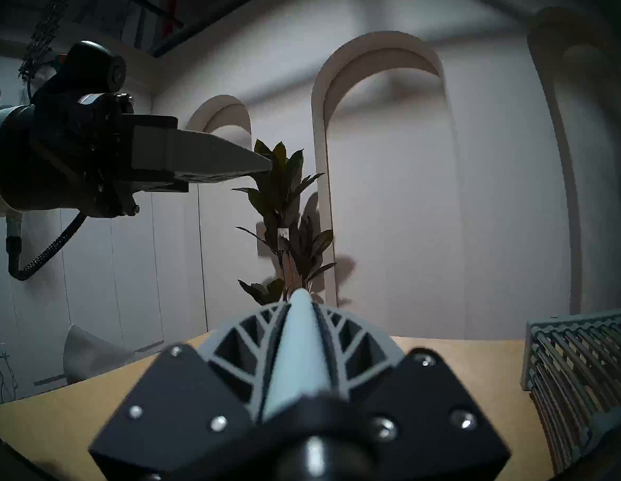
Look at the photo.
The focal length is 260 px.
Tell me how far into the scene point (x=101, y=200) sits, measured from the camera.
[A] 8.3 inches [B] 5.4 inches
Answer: B
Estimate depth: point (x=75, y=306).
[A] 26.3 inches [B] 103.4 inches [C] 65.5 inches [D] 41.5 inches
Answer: C
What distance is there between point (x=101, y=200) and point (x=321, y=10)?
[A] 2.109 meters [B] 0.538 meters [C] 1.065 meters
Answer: A
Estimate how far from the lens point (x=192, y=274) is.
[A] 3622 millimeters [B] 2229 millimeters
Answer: B
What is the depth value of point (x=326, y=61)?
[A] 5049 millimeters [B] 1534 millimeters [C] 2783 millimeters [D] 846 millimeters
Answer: B
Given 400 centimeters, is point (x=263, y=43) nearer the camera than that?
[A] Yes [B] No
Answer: A
